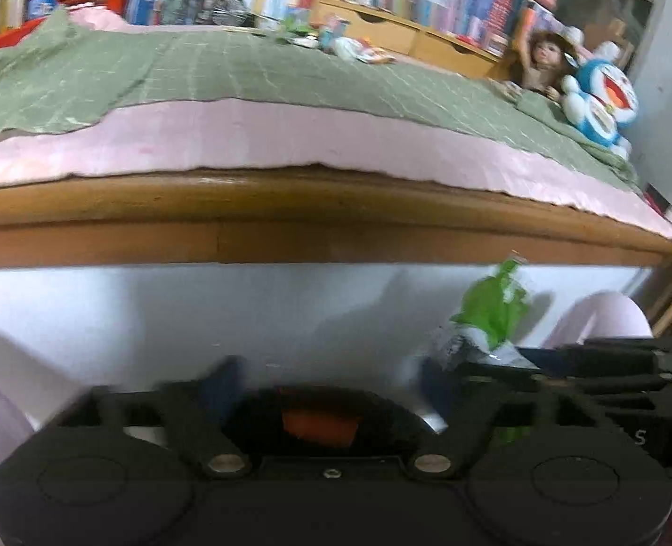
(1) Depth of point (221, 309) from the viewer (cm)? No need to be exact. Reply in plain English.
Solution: 24 centimeters.
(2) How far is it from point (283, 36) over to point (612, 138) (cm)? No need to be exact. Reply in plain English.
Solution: Roughly 67 centimeters.
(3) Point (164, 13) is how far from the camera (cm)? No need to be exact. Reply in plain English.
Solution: 46 centimeters from the camera.
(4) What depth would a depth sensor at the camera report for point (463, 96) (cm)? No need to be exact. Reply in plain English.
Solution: Maybe 42 centimeters.
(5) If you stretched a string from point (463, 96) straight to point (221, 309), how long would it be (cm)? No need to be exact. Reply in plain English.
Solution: ~41 centimeters
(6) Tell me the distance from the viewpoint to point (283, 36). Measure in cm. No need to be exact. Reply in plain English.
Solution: 40 centimeters.
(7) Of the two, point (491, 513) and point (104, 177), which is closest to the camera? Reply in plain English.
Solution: Point (491, 513), by the look of it.
